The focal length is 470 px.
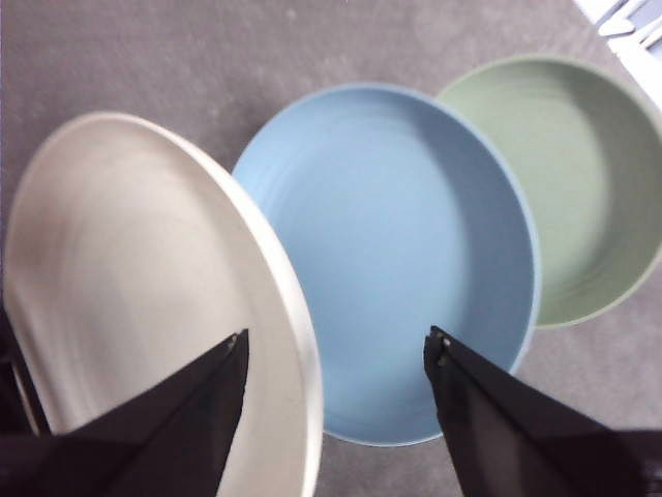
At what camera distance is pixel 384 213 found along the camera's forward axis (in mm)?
268

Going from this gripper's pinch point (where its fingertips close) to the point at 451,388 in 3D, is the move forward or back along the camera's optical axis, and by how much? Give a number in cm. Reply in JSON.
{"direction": "back", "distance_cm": 2.1}

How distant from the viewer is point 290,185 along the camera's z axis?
291 millimetres

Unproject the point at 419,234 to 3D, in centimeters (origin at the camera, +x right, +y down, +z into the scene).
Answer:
(4.4, -0.8, 25.7)

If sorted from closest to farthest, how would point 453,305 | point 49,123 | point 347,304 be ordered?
point 453,305
point 347,304
point 49,123

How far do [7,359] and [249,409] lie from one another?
0.524 feet

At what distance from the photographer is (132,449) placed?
0.237 feet

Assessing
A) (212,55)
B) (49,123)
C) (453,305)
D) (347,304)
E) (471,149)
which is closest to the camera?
(471,149)

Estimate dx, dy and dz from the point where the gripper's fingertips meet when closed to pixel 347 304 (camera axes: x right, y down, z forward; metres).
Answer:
(0.005, 0.007, 0.149)

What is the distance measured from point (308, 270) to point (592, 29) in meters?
0.744

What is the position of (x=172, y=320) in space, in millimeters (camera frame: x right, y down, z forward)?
(-78, 34, 222)

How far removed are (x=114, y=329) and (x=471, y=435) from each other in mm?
203

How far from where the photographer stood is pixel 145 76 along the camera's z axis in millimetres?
393

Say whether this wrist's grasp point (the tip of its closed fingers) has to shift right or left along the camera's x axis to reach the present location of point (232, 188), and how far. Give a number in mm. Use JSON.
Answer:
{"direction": "left", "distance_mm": 35}

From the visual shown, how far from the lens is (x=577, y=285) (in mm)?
333

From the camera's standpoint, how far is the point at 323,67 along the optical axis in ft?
1.578

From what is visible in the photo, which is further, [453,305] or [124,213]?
[453,305]

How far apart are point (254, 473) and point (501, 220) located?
0.505 ft

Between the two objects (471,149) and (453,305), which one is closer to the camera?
(471,149)

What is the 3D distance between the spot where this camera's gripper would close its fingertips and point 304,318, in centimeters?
2.3

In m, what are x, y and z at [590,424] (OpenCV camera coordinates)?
(0.043, 0.030, 0.081)

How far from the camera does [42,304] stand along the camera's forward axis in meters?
0.263

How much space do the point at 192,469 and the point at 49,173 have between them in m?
0.193

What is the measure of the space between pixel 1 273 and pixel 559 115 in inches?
15.16

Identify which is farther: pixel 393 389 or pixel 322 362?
pixel 322 362

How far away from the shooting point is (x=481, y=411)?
96 mm

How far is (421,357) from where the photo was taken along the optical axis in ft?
0.837
